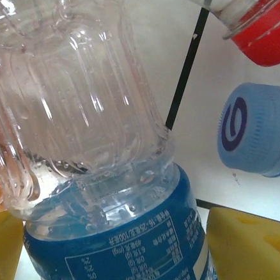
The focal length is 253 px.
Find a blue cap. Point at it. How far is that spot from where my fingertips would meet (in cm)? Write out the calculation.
Where the fingertips would meet: at (114, 222), depth ≈ 9.3 cm
Blue cap: at (262, 130), depth ≈ 7.8 cm
Forward = object depth - fingertip depth = 7.8 - 9.3 = -1.5 cm
Right of the fingertips ≈ 4.6 cm
Down from the fingertips ≈ -3.4 cm
Straight-line distance = √(forward² + right² + down²) = √((-1.5)² + 4.6² + (-3.4)²) = 5.9 cm
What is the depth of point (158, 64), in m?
0.12
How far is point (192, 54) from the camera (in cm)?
11.7
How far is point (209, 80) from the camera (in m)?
0.12
